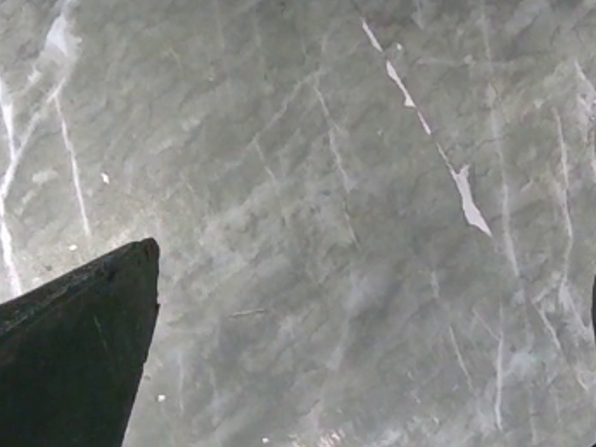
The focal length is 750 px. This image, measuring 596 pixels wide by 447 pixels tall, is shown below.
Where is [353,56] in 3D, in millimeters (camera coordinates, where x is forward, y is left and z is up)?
(318, -24, 72)

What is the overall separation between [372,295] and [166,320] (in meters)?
0.083

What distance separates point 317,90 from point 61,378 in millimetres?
221

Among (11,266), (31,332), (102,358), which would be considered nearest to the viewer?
(31,332)

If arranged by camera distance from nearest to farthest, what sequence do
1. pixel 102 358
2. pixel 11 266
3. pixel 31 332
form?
pixel 31 332, pixel 102 358, pixel 11 266

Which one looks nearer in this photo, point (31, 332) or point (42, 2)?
point (31, 332)

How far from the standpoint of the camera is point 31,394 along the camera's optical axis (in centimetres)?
10.6

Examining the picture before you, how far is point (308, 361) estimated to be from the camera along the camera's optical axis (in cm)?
31.3

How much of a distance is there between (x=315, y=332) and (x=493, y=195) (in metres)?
0.096

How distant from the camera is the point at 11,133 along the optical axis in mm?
310

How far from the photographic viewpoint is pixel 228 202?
1.028ft

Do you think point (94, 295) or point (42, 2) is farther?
point (42, 2)

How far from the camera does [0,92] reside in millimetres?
310

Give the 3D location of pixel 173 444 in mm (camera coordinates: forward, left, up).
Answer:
(309, 47, -87)

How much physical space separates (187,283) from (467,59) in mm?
153

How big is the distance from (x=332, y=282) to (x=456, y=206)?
0.205 ft

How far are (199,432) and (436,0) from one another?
0.678ft

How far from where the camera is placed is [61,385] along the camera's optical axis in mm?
114

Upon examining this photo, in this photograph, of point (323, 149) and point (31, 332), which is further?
point (323, 149)

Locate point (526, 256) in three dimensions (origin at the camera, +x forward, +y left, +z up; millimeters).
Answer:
(318, -100, -15)

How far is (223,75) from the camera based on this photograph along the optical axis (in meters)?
0.315

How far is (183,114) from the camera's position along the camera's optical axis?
313 millimetres

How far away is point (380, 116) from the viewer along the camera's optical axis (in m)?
0.318
